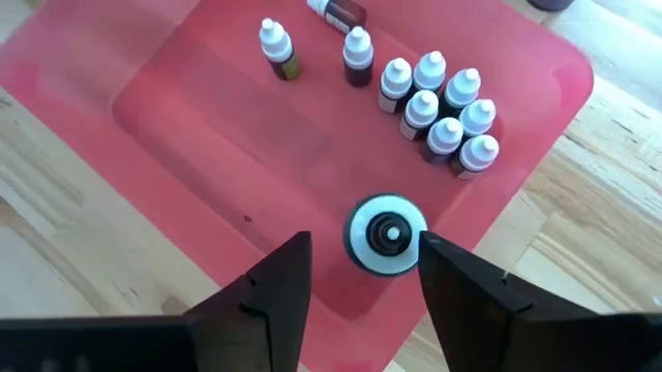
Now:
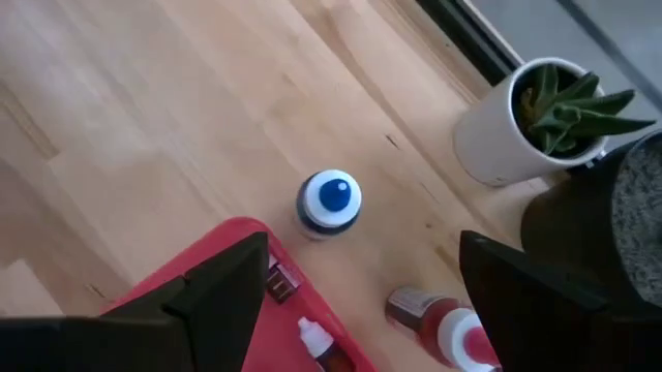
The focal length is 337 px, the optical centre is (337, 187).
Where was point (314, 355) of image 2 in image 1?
[323, 10]
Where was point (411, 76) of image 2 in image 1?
out of view
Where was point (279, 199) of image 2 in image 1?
out of view
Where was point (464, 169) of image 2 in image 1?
out of view
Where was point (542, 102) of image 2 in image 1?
out of view
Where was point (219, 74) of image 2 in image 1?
out of view
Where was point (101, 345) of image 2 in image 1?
on the gripper
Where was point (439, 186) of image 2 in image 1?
out of view
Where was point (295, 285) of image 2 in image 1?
out of view
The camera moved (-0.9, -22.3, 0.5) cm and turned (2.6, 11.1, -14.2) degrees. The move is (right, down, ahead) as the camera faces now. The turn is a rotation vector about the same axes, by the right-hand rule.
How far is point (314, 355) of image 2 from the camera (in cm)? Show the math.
Same point in image 1: (323, 10)
Lens distortion: small
With the camera's turn undone = (323, 10) rotated by (-2.6, -11.1, 14.2) degrees = (300, 21)
Shift in y = 21 - 355 = -334 px
Pixels from centre = 21 - 187 = -166 px
Depth = (focal length * move down - pixels from centre * move ahead) / shift = (337 * (-22.3) - (-166) * 0.5) / (-334) = (-7515.1 - (-83)) / (-334) = -7432.1 / (-334) = 22.3 cm
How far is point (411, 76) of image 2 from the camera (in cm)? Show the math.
Same point in image 1: out of view, so can't triangulate
Depth: about 28.5 cm
